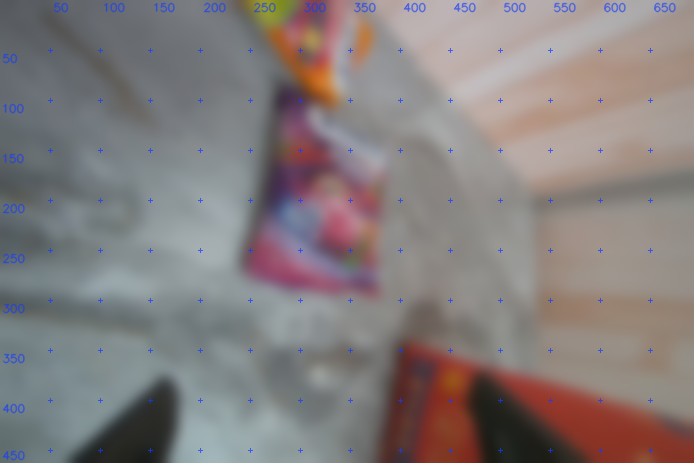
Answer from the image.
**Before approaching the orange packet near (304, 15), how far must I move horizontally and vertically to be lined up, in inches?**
left by 0.4 inches, up by 4.5 inches

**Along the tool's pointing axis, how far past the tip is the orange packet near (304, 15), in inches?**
7.7 inches

